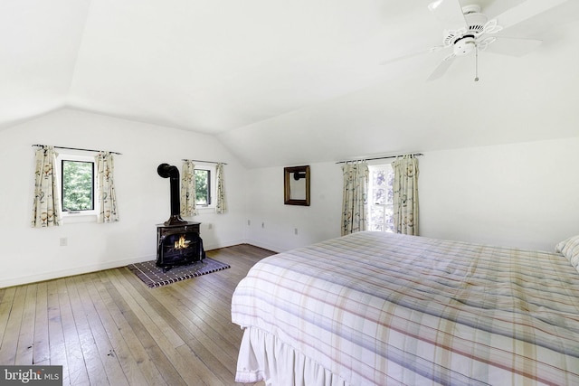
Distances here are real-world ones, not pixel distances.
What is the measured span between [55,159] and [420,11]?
191 inches

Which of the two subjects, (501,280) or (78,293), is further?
(78,293)

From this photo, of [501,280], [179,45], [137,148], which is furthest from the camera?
[137,148]

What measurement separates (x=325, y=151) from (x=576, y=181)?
3.07 m

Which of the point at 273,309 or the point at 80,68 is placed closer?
the point at 273,309

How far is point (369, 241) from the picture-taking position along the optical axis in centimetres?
242

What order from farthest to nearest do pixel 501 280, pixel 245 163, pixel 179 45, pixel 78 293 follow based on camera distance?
pixel 245 163 > pixel 78 293 > pixel 179 45 > pixel 501 280

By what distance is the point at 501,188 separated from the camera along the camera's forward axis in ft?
9.35

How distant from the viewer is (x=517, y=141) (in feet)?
9.00

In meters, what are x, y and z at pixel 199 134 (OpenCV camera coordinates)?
(-1.94, -1.27, 5.01)

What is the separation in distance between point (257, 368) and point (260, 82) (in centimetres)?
270

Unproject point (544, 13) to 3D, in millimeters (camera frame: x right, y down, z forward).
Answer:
(1449, -1024, 1323)

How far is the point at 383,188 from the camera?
158 inches

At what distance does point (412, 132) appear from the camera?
3186mm

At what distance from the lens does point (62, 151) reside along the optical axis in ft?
11.8

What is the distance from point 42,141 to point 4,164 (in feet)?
1.71

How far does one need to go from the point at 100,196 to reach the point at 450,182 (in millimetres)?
5341

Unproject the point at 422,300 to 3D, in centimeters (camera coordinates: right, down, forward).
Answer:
(66, 53, 115)

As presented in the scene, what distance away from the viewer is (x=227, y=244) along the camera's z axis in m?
5.55

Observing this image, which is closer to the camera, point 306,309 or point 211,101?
point 306,309

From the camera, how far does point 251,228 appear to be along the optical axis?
5.89 meters

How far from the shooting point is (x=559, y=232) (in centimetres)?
256

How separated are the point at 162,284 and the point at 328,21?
367 centimetres
